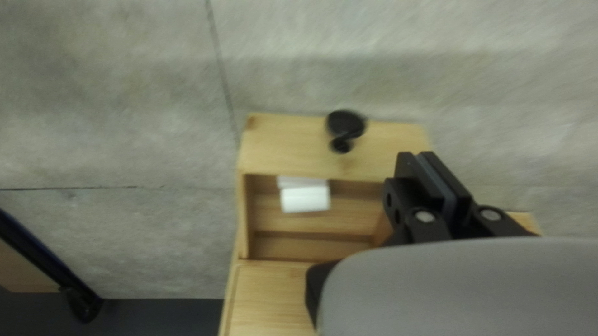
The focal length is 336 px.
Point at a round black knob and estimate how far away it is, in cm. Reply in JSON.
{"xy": [345, 125], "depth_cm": 24.8}
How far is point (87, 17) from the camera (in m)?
0.24
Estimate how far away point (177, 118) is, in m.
0.31
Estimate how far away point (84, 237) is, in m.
0.49
